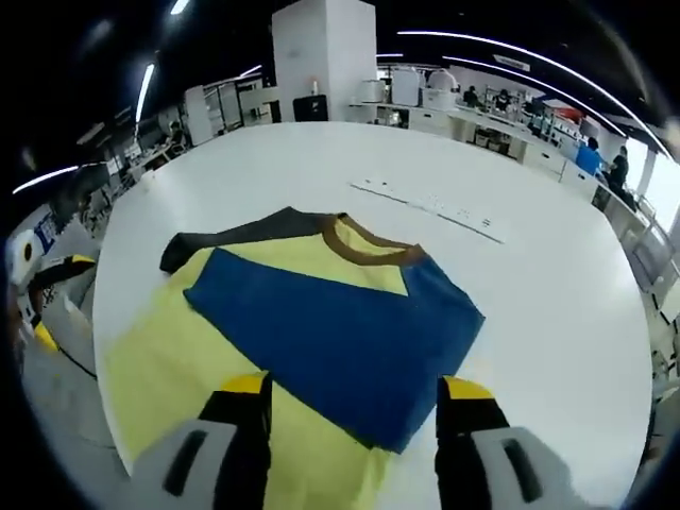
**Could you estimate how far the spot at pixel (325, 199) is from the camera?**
0.369 m

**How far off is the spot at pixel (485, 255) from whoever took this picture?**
0.262 m

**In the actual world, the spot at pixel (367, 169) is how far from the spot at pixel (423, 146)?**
0.305 m

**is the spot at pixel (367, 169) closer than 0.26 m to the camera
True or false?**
false

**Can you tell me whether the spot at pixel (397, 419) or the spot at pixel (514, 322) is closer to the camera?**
the spot at pixel (397, 419)

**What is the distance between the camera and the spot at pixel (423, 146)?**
0.608 m

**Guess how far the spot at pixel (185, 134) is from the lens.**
3.626 m

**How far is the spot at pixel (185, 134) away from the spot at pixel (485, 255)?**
6.472 m

